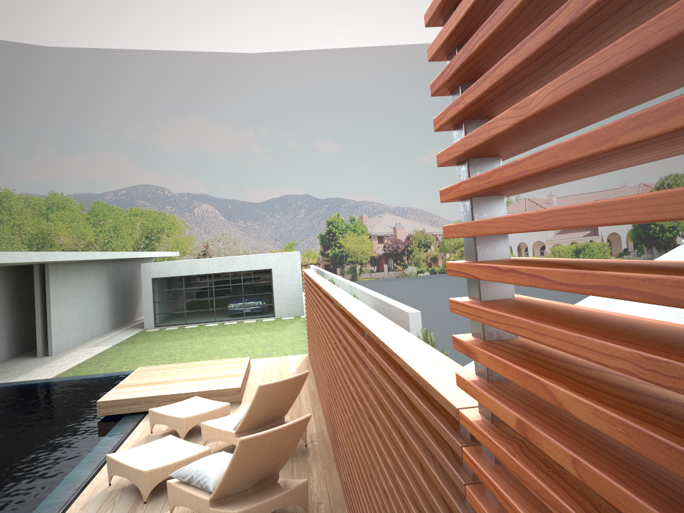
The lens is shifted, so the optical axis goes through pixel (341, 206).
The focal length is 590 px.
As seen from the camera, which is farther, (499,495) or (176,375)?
(176,375)

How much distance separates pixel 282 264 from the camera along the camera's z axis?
25826 millimetres

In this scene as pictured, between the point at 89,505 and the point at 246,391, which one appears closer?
the point at 89,505

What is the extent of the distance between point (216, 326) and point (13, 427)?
15.8 metres

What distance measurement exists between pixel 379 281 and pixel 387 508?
1993 inches

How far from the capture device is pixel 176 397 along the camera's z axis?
27.5 feet

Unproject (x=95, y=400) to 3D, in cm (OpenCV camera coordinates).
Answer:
(-395, 310, 945)

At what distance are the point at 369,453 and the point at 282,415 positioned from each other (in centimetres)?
377

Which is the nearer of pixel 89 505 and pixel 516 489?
pixel 516 489

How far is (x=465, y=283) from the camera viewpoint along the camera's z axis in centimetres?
4297

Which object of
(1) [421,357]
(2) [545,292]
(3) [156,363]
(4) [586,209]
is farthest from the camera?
(2) [545,292]

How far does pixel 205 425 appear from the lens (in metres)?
6.56

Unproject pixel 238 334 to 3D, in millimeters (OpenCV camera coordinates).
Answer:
(-3634, 4508, 20786)

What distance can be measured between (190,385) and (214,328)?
14787mm

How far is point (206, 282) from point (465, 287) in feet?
65.4

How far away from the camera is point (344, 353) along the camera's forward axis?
413 centimetres

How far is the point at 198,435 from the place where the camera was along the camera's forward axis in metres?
7.16

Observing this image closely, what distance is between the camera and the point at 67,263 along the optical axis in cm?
2084

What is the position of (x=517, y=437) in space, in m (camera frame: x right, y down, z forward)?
(0.34, 0.45, 1.15)

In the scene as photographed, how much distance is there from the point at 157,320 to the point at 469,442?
84.0 ft

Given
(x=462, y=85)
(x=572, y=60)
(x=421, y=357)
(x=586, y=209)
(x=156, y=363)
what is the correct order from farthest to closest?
(x=156, y=363) > (x=421, y=357) > (x=462, y=85) > (x=572, y=60) > (x=586, y=209)

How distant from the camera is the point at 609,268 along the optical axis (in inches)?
29.4

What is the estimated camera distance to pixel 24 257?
13.9 metres
